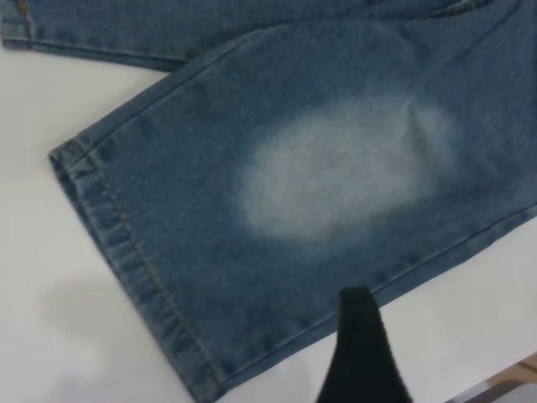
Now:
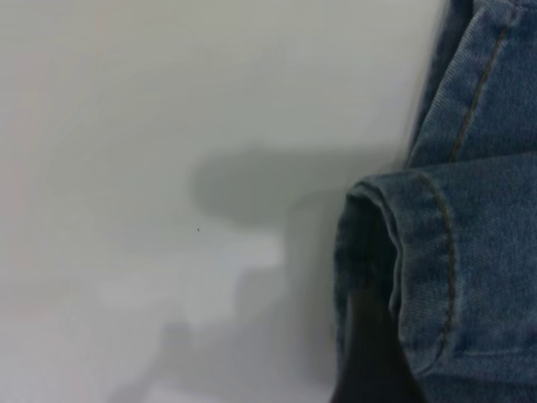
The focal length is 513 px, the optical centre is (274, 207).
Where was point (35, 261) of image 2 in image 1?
out of view
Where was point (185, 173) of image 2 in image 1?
out of view
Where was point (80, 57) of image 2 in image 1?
out of view
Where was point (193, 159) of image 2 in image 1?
out of view
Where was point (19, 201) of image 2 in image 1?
out of view
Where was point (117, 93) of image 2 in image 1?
out of view
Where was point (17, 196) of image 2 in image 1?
out of view
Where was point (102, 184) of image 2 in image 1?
out of view
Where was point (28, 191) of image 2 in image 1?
out of view
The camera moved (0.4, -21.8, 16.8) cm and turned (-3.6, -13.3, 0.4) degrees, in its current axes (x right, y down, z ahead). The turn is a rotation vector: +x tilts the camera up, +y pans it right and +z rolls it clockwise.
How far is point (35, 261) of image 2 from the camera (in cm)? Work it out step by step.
In image 1: out of view, so can't triangulate
Depth ≈ 16.1 cm
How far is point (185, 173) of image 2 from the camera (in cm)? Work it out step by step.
In image 1: out of view, so can't triangulate
Depth ≈ 16.2 cm
